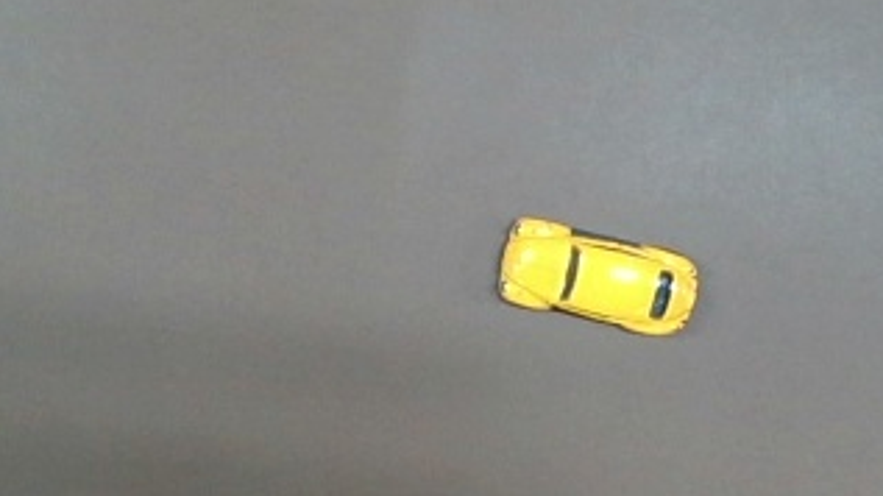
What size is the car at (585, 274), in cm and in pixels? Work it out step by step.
True span ≈ 10.7 cm
Endpoints: (501, 256), (694, 299)
Apparent span = √((694 - 501)² + (299 - 256)²) = 198 px
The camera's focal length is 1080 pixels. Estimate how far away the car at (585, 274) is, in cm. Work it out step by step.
Distance = focal length · true span / apparent span = 1080 · 10.7 / 198 = 58.4 cm
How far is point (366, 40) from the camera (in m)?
0.59
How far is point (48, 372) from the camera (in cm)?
61.7
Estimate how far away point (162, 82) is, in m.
0.59
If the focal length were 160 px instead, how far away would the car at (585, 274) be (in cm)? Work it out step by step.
Distance = focal length · true span / apparent span = 160 · 10.7 / 198 = 8.6 cm
